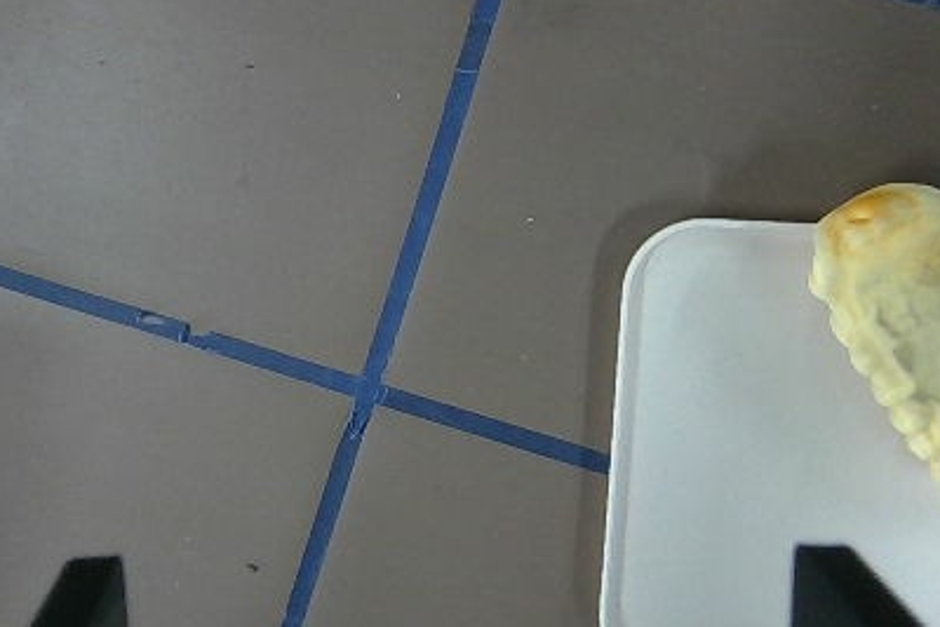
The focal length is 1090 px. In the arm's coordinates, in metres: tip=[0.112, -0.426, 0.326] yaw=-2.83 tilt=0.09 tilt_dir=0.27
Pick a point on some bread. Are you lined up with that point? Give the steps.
Bread: at (938, 327)
Spot straight below the gripper: (470, 230)
Gap right in the image ~ 0.182 m
Gap up in the image ~ -0.033 m
Image right, in the arm's axes = (cos(yaw), sin(yaw)) = (cos(-2.83), sin(-2.83)) = (-0.952, -0.307)
Image up, in the arm's axes = (-sin(yaw), cos(yaw)) = (0.307, -0.952)
Move = gap right * image right + gap up * image up = 0.182 * (-0.952, -0.307) + (-0.033) * (0.307, -0.952) = (-0.183, -0.024) m
Target = tip + move = (0.112, -0.426) + (-0.183, -0.024) = (-0.071, -0.450) m
Length of the move = sqrt((-0.183)**2 + (-0.024)**2) = 0.185 m
Lined up (within 0.02 m)? 0.185 >= 0.02, so no
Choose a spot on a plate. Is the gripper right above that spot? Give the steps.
Plate: at (755, 449)
Spot straight below the gripper: (470, 230)
Gap right in the image ~ 0.125 m
Gap up in the image ~ -0.101 m
Image right, in the arm's axes = (cos(yaw), sin(yaw)) = (cos(-2.83), sin(-2.83)) = (-0.952, -0.307)
Image up, in the arm's axes = (-sin(yaw), cos(yaw)) = (0.307, -0.952)
Move = gap right * image right + gap up * image up = 0.125 * (-0.952, -0.307) + (-0.101) * (0.307, -0.952) = (-0.150, 0.058) m
Target = tip + move = (0.112, -0.426) + (-0.150, 0.058) = (-0.038, -0.368) m
Length of the move = sqrt((-0.150)**2 + 0.058**2) = 0.161 m
Lined up (within 0.02 m)? 0.161 >= 0.02, so no
